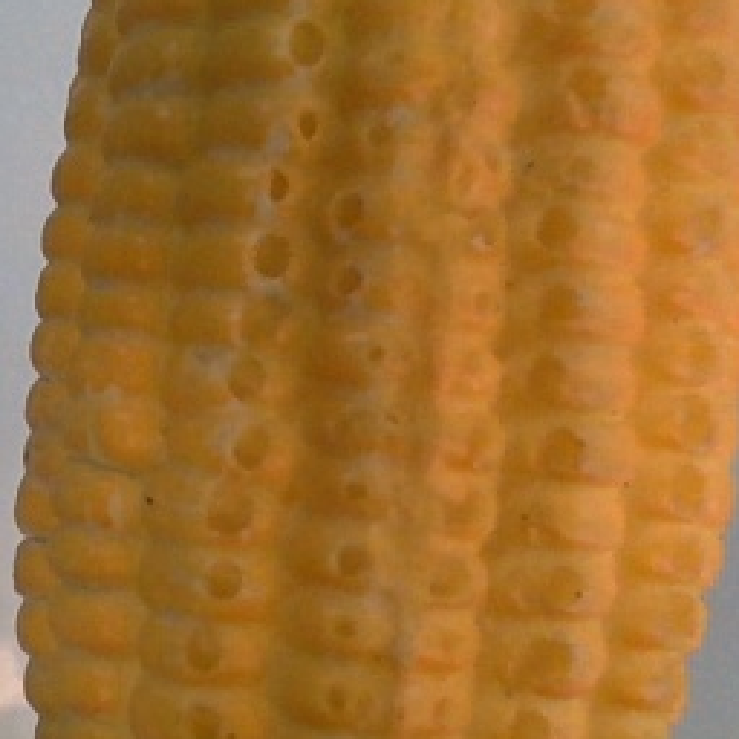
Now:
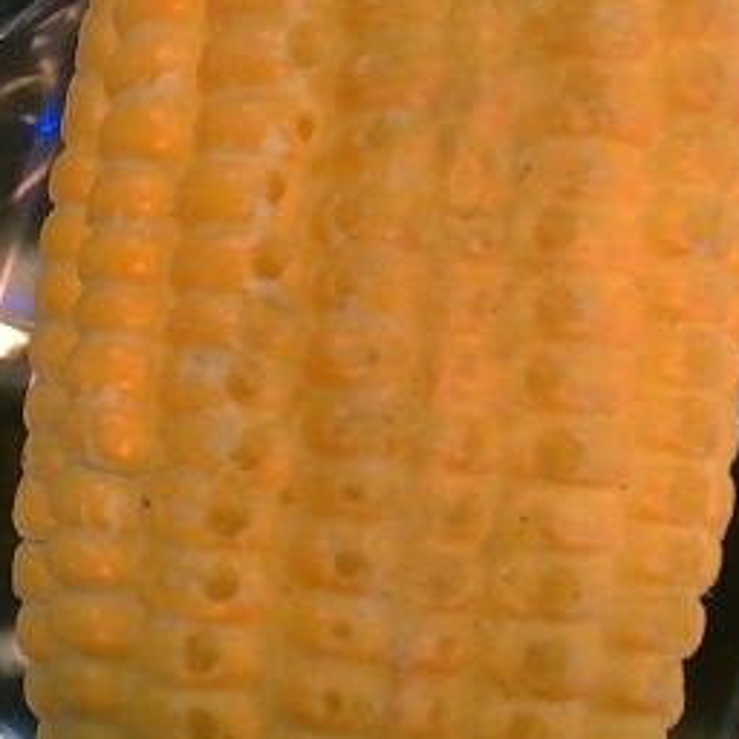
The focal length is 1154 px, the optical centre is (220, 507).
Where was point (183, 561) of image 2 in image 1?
moved
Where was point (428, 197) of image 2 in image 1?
moved
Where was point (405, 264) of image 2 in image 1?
moved
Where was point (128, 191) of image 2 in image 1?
moved
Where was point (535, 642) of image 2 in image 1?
moved
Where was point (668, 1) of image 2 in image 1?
moved
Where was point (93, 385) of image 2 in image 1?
moved
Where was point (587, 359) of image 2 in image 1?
moved
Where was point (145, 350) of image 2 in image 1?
moved
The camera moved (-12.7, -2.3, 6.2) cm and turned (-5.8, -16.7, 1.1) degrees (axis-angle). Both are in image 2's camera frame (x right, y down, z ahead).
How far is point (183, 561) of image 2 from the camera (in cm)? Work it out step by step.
In image 1: it moved, so can't triangulate
Depth: about 6.7 cm
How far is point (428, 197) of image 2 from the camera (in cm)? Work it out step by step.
In image 1: it moved, so can't triangulate
Depth: about 6.4 cm
